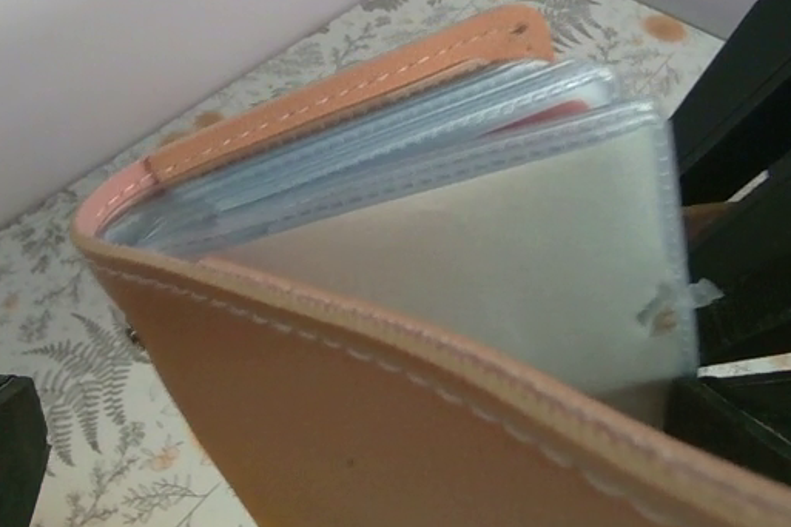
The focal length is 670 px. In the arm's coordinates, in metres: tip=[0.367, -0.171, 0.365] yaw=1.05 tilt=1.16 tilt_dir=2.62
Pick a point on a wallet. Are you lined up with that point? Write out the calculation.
Wallet: at (387, 259)
Going straight down, the gripper lands at: (356, 413)
Offset right in the image ≈ 0.004 m
Offset up in the image ≈ 0.009 m
Image right, in the arm's axes = (cos(yaw), sin(yaw)) = (cos(1.05), sin(1.05)) = (0.498, 0.867)
Image up, in the arm's axes = (-sin(yaw), cos(yaw)) = (-0.867, 0.498)
Move = offset right · image right + offset up · image up = 0.004 · (0.498, 0.867) + 0.009 · (-0.867, 0.498) = (-0.006, 0.008) m
Goal = tip + move = (0.367, -0.171) + (-0.006, 0.008) = (0.361, -0.163) m
Distance to move = √((-0.006)² + 0.008²) = 0.010 m
Lined up (within 0.02 m)? 0.010 < 0.02, so yes
